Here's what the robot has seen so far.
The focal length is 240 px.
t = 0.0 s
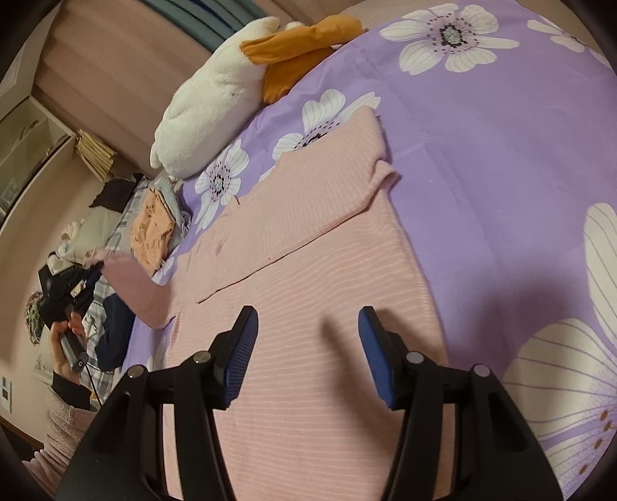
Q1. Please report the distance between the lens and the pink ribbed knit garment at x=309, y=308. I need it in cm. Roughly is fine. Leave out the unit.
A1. 17

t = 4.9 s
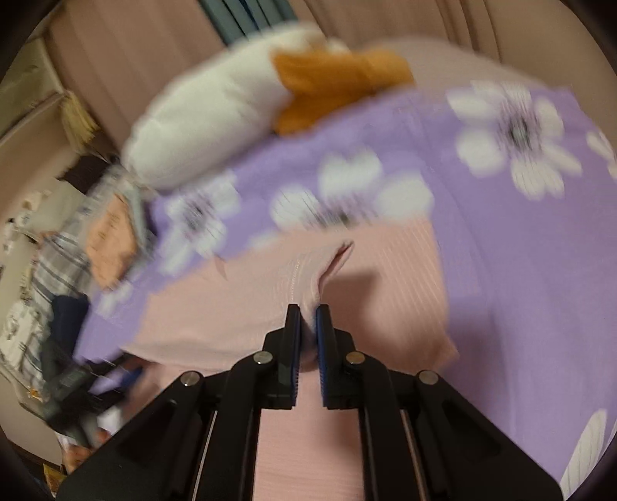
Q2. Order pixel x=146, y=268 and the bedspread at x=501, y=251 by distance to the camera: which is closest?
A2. bedspread at x=501, y=251

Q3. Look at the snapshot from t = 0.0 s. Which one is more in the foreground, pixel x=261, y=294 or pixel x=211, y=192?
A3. pixel x=261, y=294

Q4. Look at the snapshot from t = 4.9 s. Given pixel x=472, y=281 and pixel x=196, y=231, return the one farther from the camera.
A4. pixel x=196, y=231

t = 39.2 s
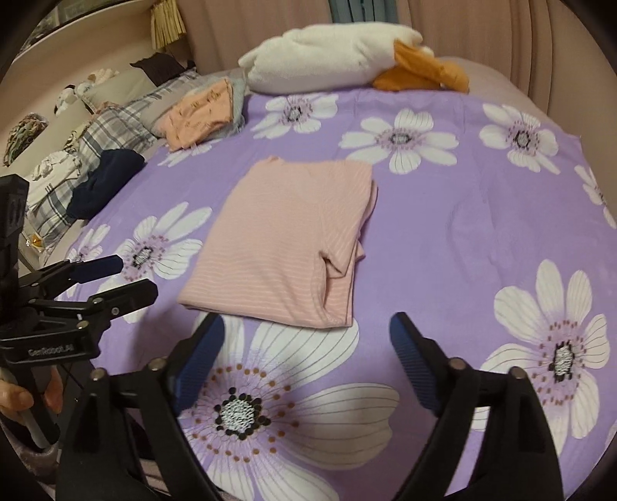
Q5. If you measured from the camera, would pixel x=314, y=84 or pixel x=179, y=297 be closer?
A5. pixel x=179, y=297

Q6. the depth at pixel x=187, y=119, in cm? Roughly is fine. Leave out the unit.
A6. 59

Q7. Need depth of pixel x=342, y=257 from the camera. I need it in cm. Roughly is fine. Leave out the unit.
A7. 23

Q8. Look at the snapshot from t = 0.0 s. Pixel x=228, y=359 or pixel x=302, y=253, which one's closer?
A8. pixel x=228, y=359

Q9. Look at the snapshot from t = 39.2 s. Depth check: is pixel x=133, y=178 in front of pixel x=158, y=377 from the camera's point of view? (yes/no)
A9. No

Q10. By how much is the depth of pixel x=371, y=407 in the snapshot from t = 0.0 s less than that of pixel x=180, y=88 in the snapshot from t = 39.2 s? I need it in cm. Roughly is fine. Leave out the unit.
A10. 77

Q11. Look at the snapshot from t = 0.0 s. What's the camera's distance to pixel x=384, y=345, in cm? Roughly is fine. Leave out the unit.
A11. 8

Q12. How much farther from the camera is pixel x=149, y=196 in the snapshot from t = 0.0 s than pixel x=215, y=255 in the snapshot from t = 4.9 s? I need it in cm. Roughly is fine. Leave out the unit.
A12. 25

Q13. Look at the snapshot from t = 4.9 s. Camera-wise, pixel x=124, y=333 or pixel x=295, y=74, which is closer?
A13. pixel x=295, y=74

